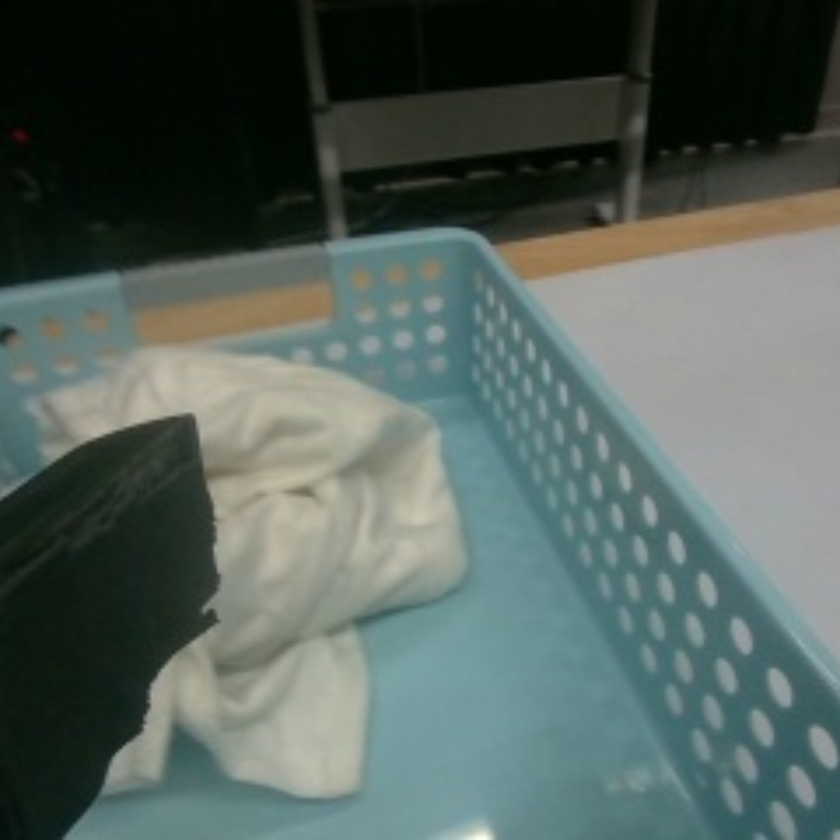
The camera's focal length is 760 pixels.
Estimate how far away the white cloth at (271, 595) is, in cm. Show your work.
Actual span ≈ 15.0 cm
Opposite edges: (227, 354), (309, 795)
Span in pixels = sqrt((309 - 227)^2 + (795 - 354)^2) = 449 px
Depth = focal length * actual span / span in pixels = 760 * 15.0 / 449 = 25.4 cm
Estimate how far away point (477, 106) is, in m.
1.756
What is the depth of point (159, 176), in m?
1.657
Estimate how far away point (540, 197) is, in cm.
219.9
